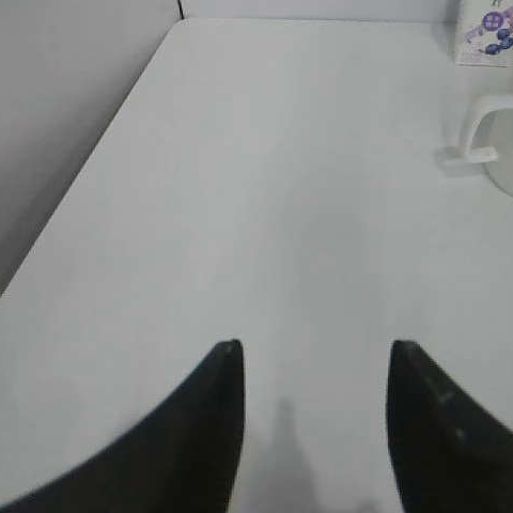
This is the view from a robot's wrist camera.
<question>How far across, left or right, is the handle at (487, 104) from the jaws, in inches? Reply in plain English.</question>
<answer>The sideways correction needed to align the end effector with the handle at (487, 104) is 5.1 in right.</answer>
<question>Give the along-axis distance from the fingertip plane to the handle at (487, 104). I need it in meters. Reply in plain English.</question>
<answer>Looking down the gripper's axis, the fingertips are behind the handle at (487, 104) by 0.288 m.</answer>
